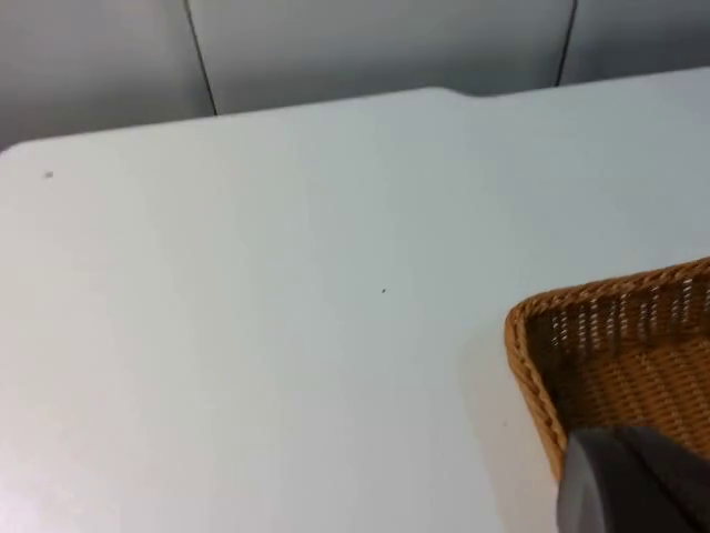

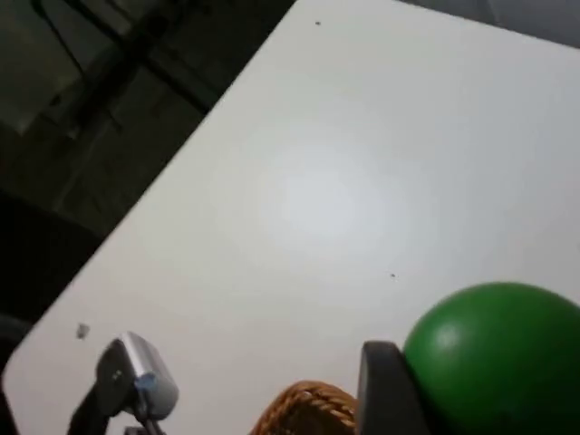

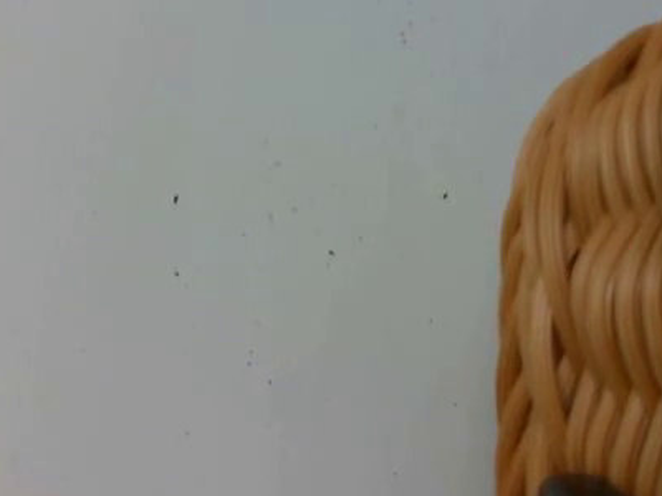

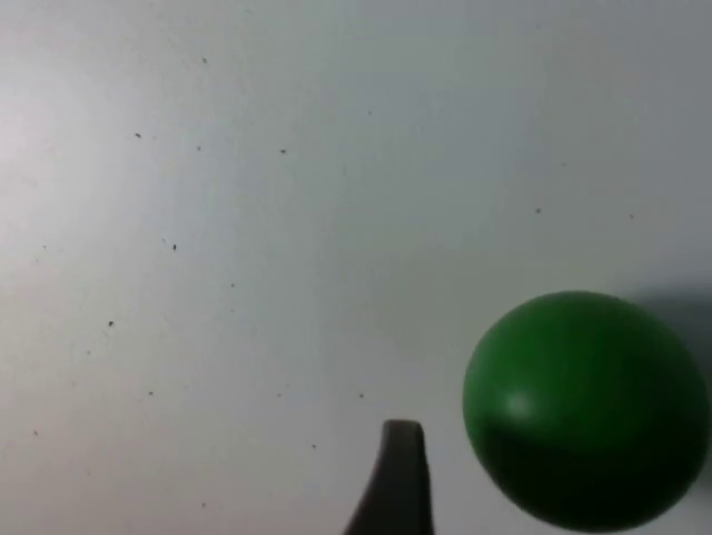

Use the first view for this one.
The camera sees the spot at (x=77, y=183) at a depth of 70.2 centimeters.
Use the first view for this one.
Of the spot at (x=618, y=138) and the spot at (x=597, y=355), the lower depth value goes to the spot at (x=597, y=355).
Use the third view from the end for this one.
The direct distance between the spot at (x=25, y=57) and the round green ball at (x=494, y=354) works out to 241.0 centimeters.
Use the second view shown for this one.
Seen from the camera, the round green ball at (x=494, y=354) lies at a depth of 10.6 centimeters.
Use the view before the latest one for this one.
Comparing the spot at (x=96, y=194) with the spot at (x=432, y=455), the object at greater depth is the spot at (x=432, y=455).
